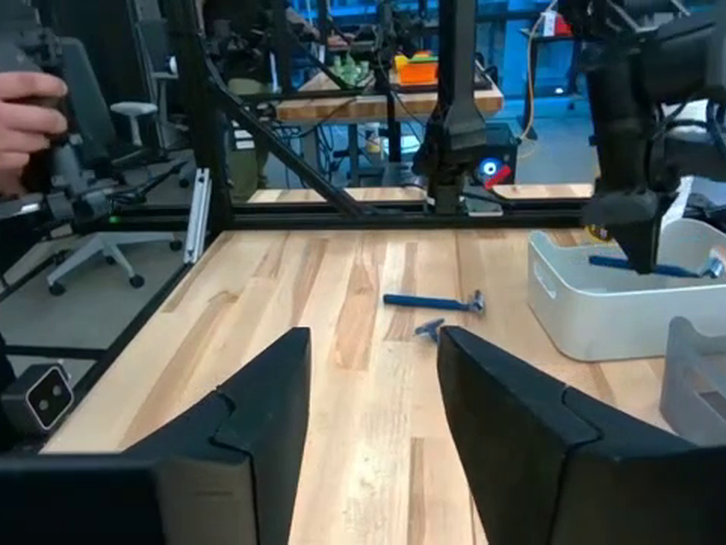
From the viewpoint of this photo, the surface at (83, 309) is 83.7 in away.
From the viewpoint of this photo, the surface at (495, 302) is 22.8 in away.
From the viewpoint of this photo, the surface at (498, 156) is 91.3 in away.
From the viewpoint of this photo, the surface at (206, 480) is 1.7 in away.
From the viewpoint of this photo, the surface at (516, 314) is 21.9 in away.
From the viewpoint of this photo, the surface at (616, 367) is 18.6 in away.
